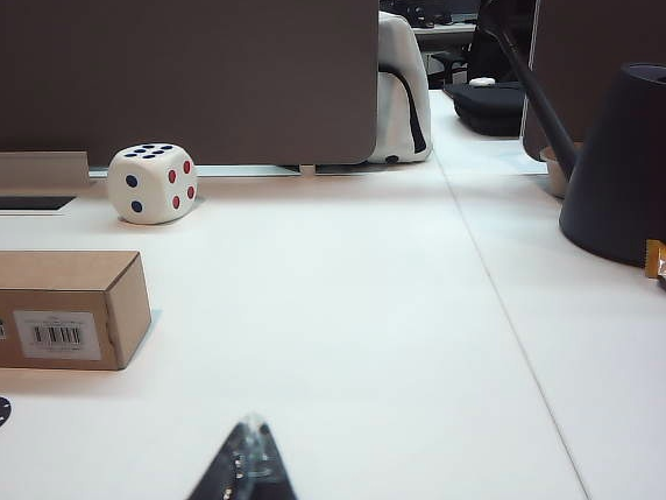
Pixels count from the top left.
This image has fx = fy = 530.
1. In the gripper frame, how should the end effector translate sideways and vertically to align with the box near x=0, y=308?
Left: 21.0 cm; down: 17.1 cm
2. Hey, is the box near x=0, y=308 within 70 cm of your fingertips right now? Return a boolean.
True
